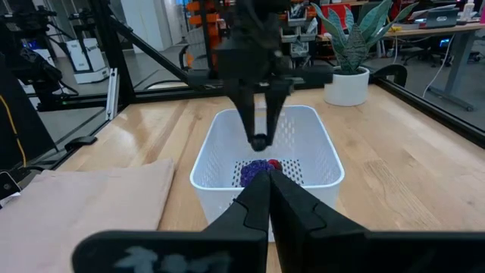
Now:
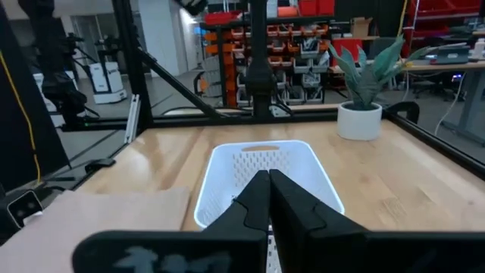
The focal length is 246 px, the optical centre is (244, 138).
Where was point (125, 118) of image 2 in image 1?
[105, 94]
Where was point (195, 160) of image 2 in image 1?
[180, 133]
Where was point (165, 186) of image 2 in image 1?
[150, 160]
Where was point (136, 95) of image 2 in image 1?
[114, 69]
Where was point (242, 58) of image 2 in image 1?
[226, 28]
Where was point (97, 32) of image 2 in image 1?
[70, 5]
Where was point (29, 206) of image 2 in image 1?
[5, 187]
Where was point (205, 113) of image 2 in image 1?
[190, 85]
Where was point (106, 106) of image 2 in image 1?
[88, 85]
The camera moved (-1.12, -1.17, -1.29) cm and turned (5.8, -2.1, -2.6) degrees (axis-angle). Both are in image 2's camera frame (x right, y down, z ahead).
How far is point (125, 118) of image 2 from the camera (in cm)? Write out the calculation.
Same point in image 1: (105, 94)
Lens distortion: small
With the camera's turn undone = (105, 94) rotated by (-5.8, 2.1, 2.6) degrees = (120, 114)
Shift in x = 120 − 125 = -5 px, too small to triangulate
Estimated depth ≈ 81.6 cm
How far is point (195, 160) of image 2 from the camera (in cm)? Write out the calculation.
Same point in image 1: (180, 133)
Lens distortion: small
With the camera's turn undone = (180, 133) rotated by (-5.8, 2.1, 2.6) degrees = (189, 155)
Shift in x = 189 − 195 = -6 px, too small to triangulate
Estimated depth ≈ 55.9 cm
